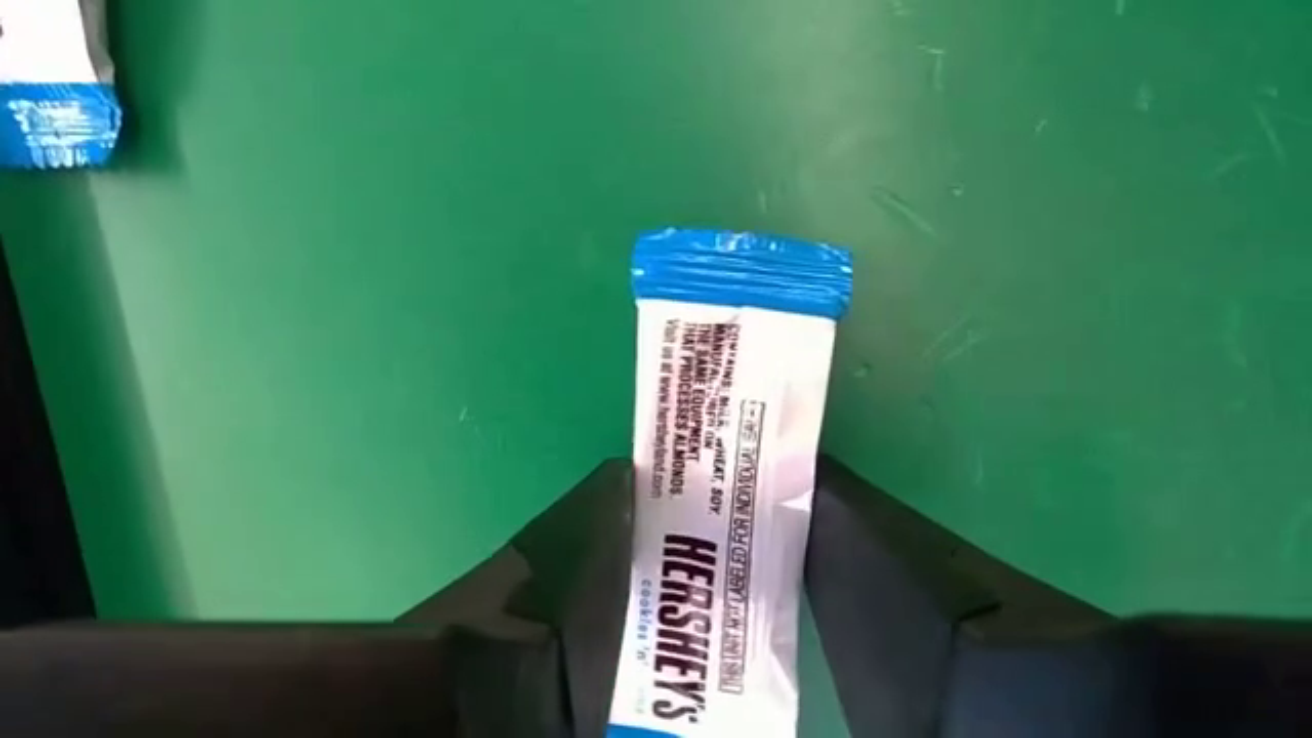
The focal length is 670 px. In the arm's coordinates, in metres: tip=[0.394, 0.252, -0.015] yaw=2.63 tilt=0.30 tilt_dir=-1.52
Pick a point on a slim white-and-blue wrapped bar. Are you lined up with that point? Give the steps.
Slim white-and-blue wrapped bar: pixel (722, 536)
Going straight down, the gripper lands at: (722, 490)
Error right in the picture ≈ 0.001 m
Error up in the picture ≈ -0.003 m
Picture right, in the arm's axes = (cos(yaw), sin(yaw)) = (cos(2.63), sin(2.63)) = (-0.872, 0.490)
Picture up, in the arm's axes = (-sin(yaw), cos(yaw)) = (-0.490, -0.872)
Move = error right · picture right + error up · picture up = 0.001 · (-0.872, 0.490) + (-0.003) · (-0.490, -0.872) = (0.001, 0.003) m
New position = tip + move = (0.394, 0.252) + (0.001, 0.003) = (0.395, 0.255) m
Distance to move = √(0.001² + 0.003²) = 0.003 m
Lined up (within 0.02 m)? 0.003 < 0.02, so yes
